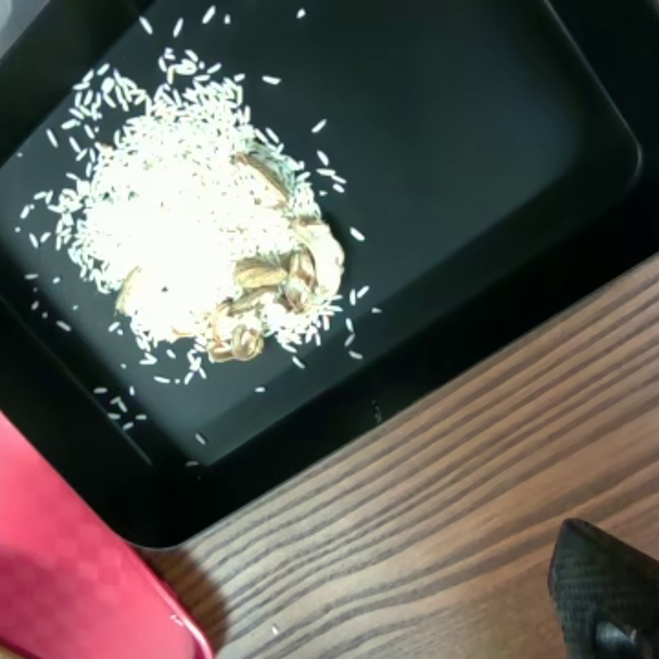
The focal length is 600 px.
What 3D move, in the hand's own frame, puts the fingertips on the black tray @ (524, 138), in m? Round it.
Measured from the fingertips in the end effector's frame, the black tray @ (524, 138) lies 0.10 m right, 0.04 m up and 0.16 m forward.

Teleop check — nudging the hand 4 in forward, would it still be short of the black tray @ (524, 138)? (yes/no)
yes

